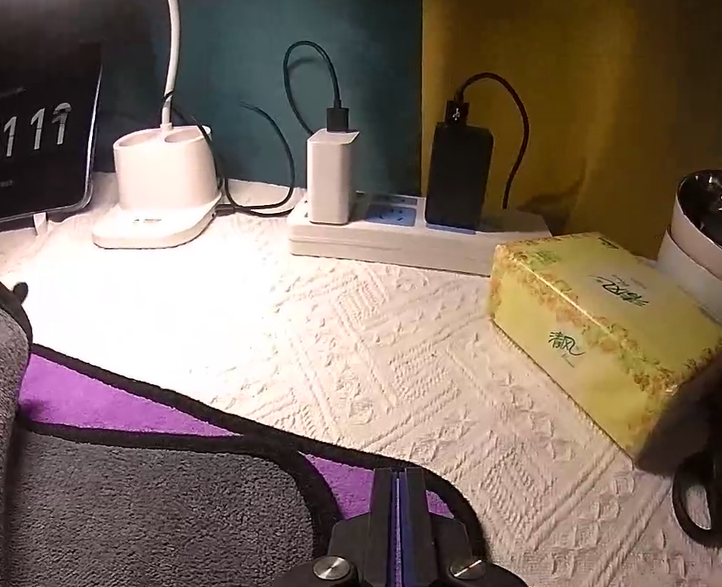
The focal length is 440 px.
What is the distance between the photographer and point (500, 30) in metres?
0.28

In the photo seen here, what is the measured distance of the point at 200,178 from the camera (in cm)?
34.7

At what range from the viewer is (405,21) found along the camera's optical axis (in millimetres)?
295

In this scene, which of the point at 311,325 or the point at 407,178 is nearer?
the point at 311,325

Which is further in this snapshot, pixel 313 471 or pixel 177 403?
pixel 177 403

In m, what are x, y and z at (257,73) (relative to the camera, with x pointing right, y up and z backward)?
(-0.088, 0.186, -0.331)

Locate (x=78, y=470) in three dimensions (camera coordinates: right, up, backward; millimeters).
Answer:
(-119, -67, -146)

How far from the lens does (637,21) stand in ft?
0.69

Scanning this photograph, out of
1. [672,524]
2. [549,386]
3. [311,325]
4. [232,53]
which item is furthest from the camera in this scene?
[232,53]

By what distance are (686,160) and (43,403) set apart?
0.44 m

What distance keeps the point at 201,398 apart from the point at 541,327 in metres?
0.17

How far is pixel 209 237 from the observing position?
330mm

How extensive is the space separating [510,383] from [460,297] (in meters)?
0.08

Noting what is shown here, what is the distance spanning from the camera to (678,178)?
264 millimetres

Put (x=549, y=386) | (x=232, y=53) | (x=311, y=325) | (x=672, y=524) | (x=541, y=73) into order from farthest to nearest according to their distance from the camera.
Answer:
(x=232, y=53) → (x=541, y=73) → (x=311, y=325) → (x=549, y=386) → (x=672, y=524)

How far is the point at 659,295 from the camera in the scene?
0.19m

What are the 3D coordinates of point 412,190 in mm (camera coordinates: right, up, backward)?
(43, 90, -377)

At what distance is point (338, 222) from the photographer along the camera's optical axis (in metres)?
0.30

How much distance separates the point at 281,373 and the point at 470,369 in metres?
0.10

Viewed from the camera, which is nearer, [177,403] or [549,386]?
[177,403]

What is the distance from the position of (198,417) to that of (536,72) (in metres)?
0.31

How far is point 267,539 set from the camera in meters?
0.13

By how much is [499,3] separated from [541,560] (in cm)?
34.4
